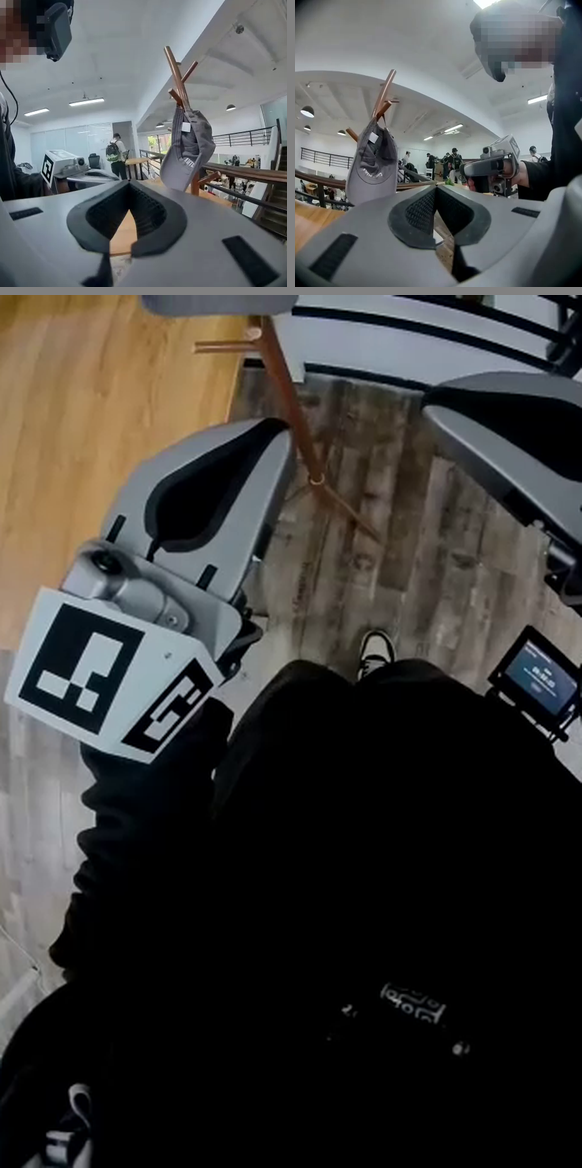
What's the distance from my viewpoint to the stand at x=176, y=73? Round it.

38 cm

What distance separates the stand at x=176, y=73 from the surface at x=183, y=163? Round it.

38 cm

quick q: the surface at x=174, y=148 under 20 cm from the cam? (Y/N)

N

What's farther from the viewpoint: the surface at x=181, y=119 or the surface at x=105, y=143?

the surface at x=105, y=143

I'd like the distance from the camera to the surface at x=80, y=154. Round it.

353 cm

Estimate, in the real 3D scene, the distance from the surface at x=105, y=143 to the surface at x=80, y=154. Round it.

112 cm

Guess how far the surface at x=195, y=177 is from the lens. Round it.

40 cm

